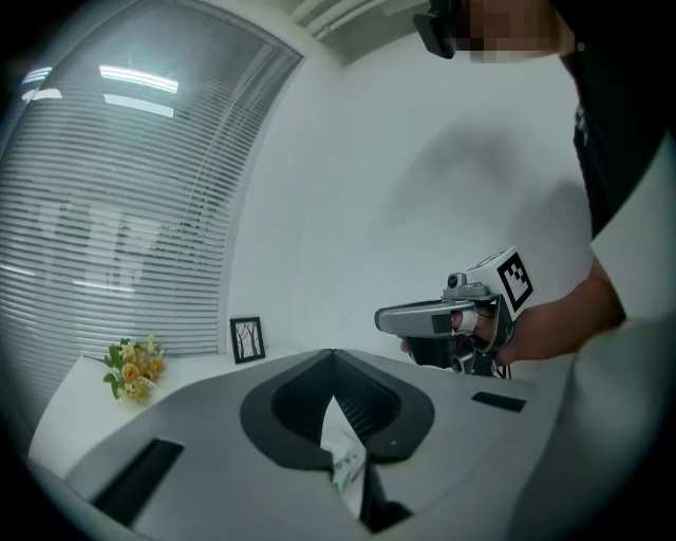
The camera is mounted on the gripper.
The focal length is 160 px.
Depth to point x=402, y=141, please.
Approx. 450 millimetres
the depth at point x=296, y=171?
Approx. 681 millimetres
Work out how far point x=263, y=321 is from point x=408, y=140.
Approx. 909 millimetres
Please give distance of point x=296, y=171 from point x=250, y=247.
Approx. 423 millimetres
